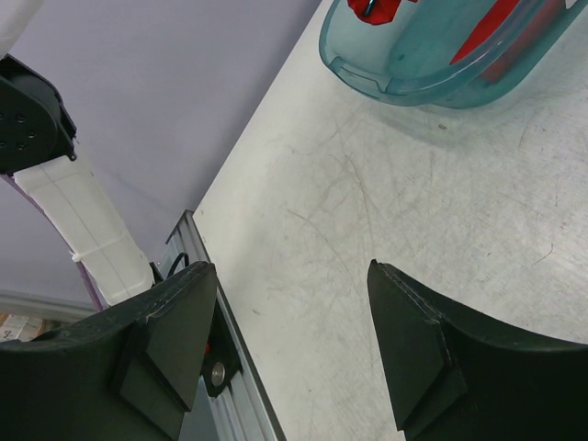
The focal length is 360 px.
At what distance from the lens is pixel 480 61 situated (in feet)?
0.826

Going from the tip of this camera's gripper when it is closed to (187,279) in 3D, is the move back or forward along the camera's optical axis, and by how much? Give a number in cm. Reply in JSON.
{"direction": "back", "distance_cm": 3.2}

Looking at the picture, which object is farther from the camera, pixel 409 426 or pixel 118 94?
pixel 118 94

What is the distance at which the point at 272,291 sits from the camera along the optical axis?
0.469m

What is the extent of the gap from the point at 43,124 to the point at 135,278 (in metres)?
0.200

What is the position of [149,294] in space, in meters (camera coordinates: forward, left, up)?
(0.103, 0.041, -0.022)

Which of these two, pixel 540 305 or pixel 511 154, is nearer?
pixel 540 305

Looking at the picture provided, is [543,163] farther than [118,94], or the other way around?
[118,94]

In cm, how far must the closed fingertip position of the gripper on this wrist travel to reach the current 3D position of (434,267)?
21.0

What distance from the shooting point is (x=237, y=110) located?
699mm

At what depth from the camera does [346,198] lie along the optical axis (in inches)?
16.67

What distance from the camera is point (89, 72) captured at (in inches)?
22.29

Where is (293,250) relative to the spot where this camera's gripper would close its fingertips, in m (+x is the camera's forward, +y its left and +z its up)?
(0.315, -0.005, -0.021)

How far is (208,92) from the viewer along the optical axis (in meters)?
0.658

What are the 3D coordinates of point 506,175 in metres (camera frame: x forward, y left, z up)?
(0.294, -0.176, 0.036)

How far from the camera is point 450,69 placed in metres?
0.267

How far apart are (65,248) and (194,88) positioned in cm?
39.5

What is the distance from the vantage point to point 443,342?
7.8 cm

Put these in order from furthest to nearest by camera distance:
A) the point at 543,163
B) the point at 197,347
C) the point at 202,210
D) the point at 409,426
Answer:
the point at 202,210 > the point at 543,163 > the point at 197,347 > the point at 409,426

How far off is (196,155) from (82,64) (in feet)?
0.780

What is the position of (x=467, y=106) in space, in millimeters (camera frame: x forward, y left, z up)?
(335, -163, 106)

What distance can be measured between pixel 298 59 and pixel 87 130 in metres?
0.380

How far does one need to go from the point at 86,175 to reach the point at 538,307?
40.6 centimetres

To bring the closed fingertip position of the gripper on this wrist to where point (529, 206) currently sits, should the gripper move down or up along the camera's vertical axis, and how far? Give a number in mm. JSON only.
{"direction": "up", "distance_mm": 29}

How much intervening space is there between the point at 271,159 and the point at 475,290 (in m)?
0.377

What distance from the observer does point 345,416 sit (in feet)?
1.082

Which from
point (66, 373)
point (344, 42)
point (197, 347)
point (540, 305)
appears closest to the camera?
point (66, 373)
